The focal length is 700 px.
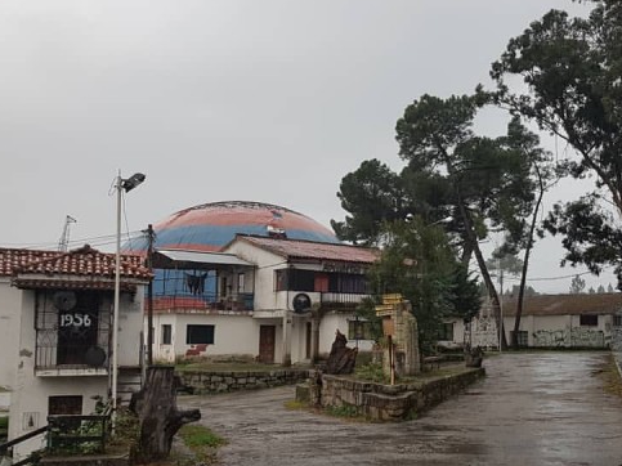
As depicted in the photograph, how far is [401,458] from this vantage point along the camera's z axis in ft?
37.3

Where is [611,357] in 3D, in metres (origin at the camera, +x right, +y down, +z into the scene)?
(16.33, 6.75, 36.78)

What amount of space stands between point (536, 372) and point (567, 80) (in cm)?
1617

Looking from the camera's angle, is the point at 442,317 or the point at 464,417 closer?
the point at 464,417

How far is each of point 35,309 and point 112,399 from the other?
8779 millimetres

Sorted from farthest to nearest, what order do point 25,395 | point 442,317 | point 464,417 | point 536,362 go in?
point 536,362 → point 442,317 → point 25,395 → point 464,417

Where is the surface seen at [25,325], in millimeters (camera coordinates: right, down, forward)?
(-8218, 2683, 20824)

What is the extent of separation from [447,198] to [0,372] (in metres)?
34.6

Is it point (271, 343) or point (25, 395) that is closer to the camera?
point (25, 395)

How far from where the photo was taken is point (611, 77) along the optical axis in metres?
30.3

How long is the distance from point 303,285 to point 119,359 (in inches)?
648

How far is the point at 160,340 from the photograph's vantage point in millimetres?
37976

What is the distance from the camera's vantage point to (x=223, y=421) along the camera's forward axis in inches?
767

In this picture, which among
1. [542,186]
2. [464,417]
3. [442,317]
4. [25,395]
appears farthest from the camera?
[542,186]

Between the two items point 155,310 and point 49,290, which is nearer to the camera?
point 49,290

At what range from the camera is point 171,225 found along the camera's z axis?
51483mm

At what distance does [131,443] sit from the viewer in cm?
1081

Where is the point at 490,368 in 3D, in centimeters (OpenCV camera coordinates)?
(805, 611, 3078)

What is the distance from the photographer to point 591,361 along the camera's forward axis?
34.6 m

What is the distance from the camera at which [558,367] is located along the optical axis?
99.7 feet

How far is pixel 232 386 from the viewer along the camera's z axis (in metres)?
32.7

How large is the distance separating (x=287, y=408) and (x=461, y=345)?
76.5ft

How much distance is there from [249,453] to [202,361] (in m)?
24.9
